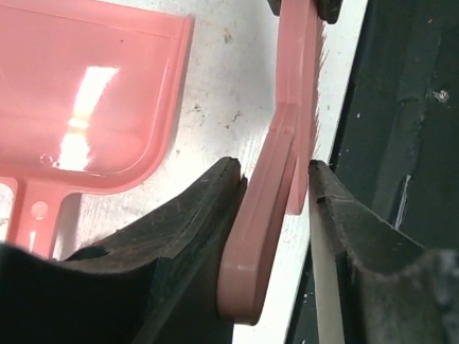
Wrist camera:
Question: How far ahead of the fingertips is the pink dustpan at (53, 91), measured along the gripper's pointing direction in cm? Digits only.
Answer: 12.1

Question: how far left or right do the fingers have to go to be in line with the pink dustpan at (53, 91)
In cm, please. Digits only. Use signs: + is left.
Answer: 15.3

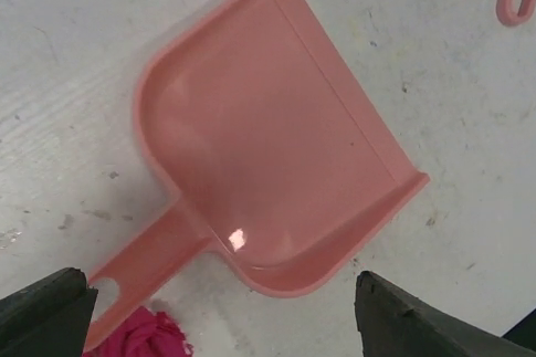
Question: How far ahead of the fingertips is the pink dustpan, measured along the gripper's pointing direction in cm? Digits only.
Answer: 10.7

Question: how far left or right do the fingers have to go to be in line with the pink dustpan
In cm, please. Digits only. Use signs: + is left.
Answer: -3.3

